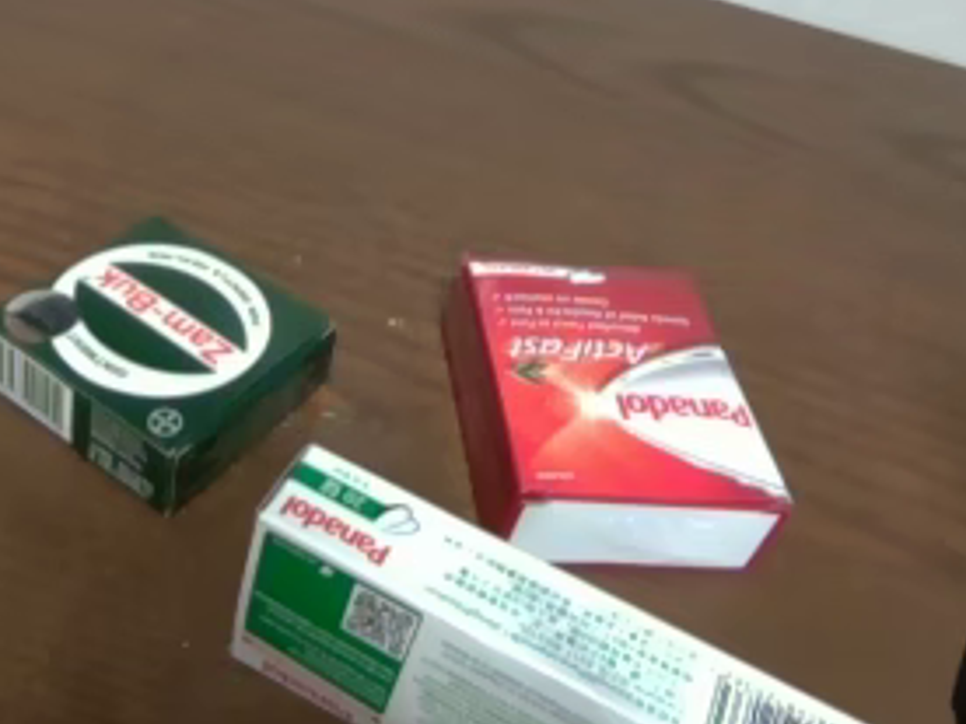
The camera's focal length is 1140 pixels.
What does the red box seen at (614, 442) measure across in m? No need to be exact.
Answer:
0.08 m.
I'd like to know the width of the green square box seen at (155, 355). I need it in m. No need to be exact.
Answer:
0.07 m.
